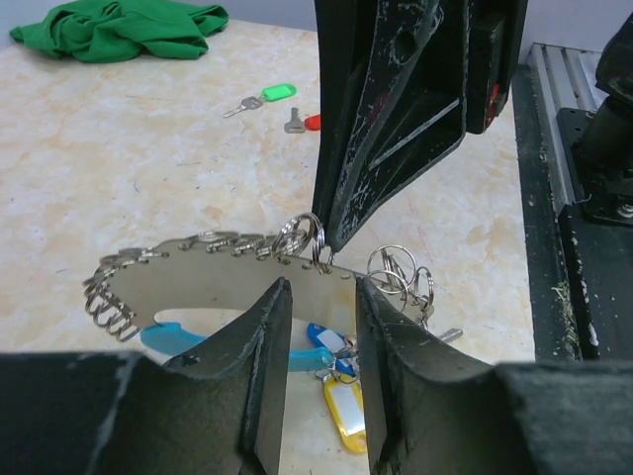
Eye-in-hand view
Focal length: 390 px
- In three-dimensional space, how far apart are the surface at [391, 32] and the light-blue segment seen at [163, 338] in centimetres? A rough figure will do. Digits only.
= 18
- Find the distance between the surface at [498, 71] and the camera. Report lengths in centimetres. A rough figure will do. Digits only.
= 15
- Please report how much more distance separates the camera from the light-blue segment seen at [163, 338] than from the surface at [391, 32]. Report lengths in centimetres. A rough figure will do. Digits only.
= 8
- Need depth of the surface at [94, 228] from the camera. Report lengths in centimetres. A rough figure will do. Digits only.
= 33
